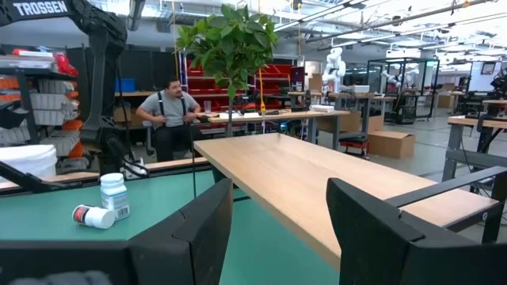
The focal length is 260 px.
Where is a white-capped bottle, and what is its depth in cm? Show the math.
Location: (113, 189)
Edges: (111, 173), (118, 219)
Size in the image = sqrt((118 - 111)**2 + (219 - 173)**2) = 47 px
Real size ~ 8.9 cm
Distance from the camera = focal length * real size / size in the image = 260 * 8.9 / 47 = 49.2 cm
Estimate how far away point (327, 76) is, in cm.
339.8
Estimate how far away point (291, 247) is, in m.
0.413
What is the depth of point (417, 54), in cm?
484.6
